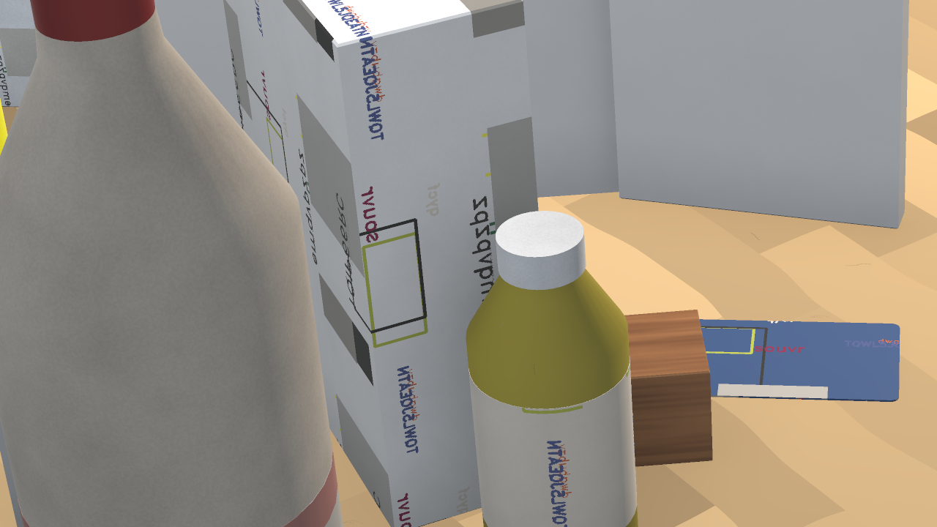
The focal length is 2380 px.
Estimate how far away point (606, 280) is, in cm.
101.8
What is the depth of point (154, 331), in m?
0.59
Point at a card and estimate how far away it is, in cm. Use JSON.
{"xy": [803, 359], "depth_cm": 95.5}
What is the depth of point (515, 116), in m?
0.81
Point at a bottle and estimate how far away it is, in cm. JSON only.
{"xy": [551, 385], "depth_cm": 80.4}
